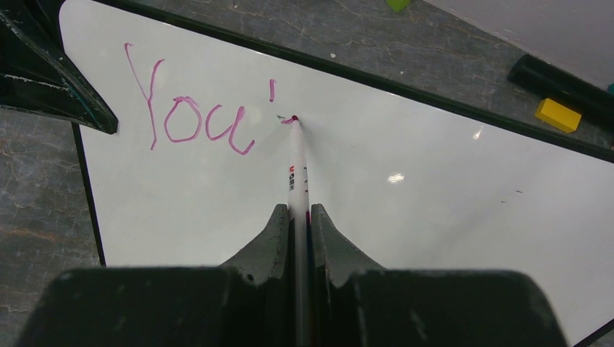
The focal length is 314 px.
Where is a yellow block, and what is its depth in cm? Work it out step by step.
Position in the image: (558, 114)
Endpoints: (537, 105), (577, 125)
Size in the image = sqrt((577 - 537)^2 + (125 - 105)^2) = 45 px
True size: about 5.6 cm
Distance = focal length * true size / size in the image = 314 * 5.6 / 45 = 39.1 cm
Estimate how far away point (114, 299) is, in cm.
3.2
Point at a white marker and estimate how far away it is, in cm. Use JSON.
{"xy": [295, 166], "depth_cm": 15.9}
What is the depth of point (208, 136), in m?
0.212
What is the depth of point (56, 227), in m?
0.372
